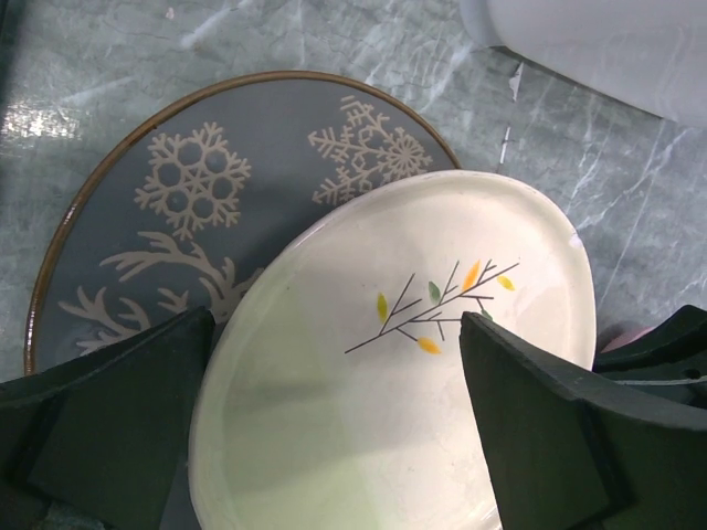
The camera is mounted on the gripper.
> relative to the cream plate at <335, 416>, is the grey reindeer plate at <200, 198> down or up in the photo
Up.
> Toward the cream plate at <335, 416>: must the grey reindeer plate at <200, 198> shift left or right in the frame?
Right.
